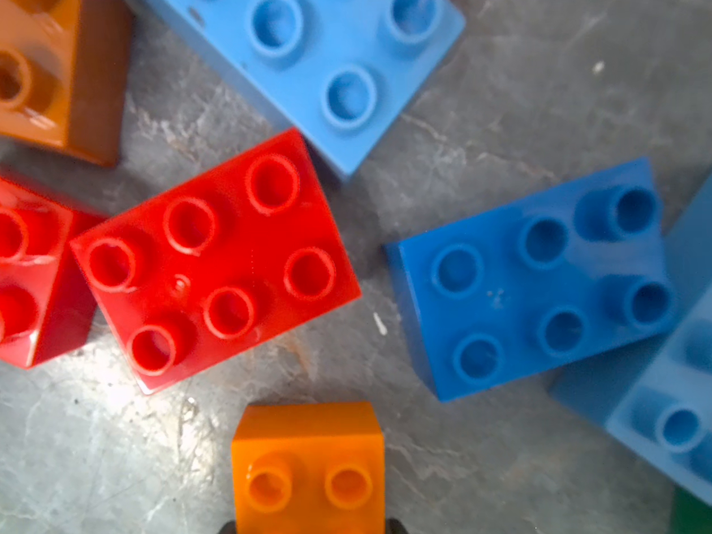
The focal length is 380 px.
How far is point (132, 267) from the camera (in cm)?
6.8
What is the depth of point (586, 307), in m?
0.07
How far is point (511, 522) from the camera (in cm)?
10.3
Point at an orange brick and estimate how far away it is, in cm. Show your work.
Position in the image: (305, 452)
Edge pixels: (238, 532), (384, 527)
Size in the image = √((384 − 238)² + (532 − 527)²) = 146 px
Physical size ≈ 3.1 cm
Depth = focal length × physical size ÷ size in the image = 380 × 3.1 ÷ 146 = 8.1 cm
